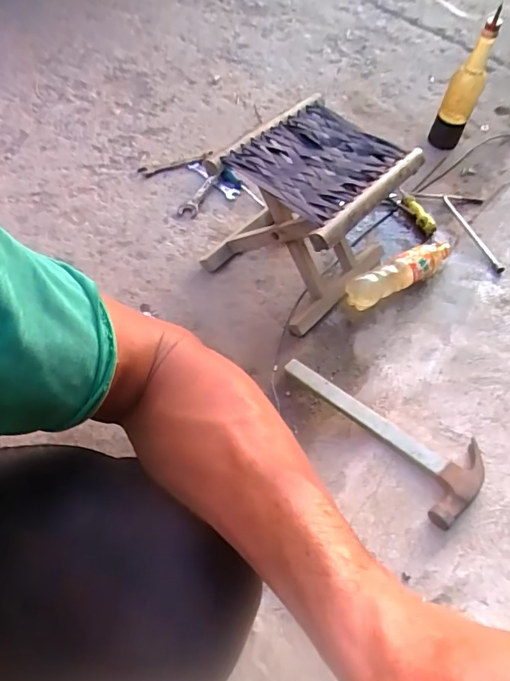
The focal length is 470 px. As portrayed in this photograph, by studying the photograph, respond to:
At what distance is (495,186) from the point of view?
110.8 cm

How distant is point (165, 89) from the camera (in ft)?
4.153

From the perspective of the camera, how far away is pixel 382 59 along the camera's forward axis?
1.438 meters

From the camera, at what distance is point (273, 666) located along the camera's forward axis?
520mm

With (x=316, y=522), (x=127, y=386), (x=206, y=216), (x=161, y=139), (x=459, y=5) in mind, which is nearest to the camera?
(x=316, y=522)

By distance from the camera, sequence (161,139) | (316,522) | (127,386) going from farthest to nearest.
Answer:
(161,139)
(127,386)
(316,522)

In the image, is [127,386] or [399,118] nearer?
[127,386]

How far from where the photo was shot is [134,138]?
1142mm

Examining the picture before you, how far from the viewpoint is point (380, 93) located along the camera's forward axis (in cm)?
134.0

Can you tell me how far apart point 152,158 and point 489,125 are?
0.905 meters

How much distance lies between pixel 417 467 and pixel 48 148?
109.3 centimetres

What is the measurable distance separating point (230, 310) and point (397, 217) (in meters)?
0.433

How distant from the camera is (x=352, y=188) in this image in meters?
0.709

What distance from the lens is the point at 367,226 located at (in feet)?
3.351

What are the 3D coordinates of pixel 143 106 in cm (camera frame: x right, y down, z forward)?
(-30.7, -64.4, 129.0)

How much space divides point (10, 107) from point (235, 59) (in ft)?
2.184

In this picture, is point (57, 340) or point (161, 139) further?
point (161, 139)

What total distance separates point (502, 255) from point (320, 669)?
79.4 cm

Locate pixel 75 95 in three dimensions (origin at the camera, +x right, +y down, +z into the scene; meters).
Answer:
(-0.476, -0.649, 1.240)

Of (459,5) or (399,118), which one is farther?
(459,5)

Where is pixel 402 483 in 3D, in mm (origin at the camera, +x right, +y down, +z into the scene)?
(198, 192, 641)

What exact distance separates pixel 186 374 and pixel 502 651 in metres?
0.209

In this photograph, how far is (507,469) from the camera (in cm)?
64.5
